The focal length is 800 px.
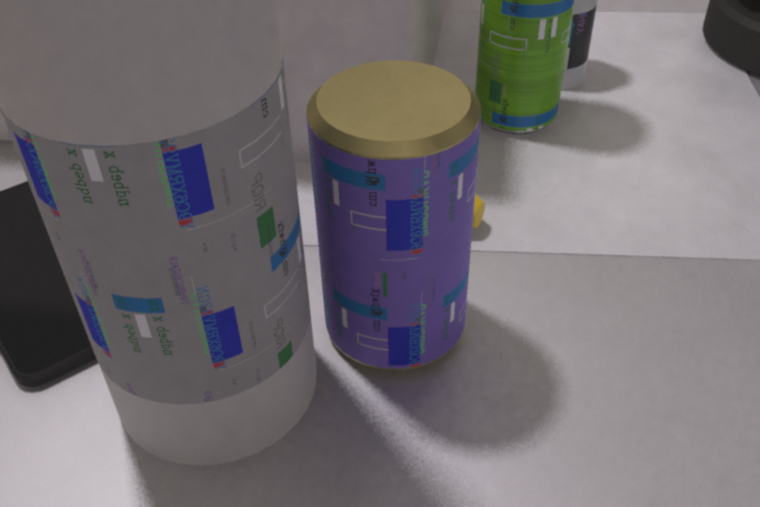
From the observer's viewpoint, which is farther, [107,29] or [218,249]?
[218,249]

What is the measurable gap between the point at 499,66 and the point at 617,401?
21.5cm

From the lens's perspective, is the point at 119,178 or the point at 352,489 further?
the point at 352,489

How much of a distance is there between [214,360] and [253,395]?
0.03m

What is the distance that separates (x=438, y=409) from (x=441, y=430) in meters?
0.01

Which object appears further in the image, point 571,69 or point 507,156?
point 571,69

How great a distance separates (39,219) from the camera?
0.43 metres

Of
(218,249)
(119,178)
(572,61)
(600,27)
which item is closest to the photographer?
(119,178)

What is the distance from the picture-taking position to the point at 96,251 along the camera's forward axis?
9.83 inches

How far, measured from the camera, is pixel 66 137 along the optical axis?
0.22 m

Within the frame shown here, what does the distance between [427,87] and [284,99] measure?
69mm

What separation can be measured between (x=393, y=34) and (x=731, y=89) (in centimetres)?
25.6

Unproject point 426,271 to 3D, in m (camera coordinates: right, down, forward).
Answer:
(0.018, 0.007, 0.317)

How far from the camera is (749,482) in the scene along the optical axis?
1.030 ft

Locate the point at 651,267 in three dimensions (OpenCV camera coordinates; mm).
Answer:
(138, 7, 406)

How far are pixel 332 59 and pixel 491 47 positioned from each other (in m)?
0.10

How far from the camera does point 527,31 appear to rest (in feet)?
1.47

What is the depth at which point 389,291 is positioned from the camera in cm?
32.1

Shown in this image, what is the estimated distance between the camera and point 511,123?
48.8cm

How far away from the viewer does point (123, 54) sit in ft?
0.67

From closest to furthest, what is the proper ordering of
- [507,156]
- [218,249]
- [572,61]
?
1. [218,249]
2. [507,156]
3. [572,61]

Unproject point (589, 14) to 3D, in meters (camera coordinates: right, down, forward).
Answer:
(0.133, -0.151, 0.506)

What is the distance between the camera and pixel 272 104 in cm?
24.7
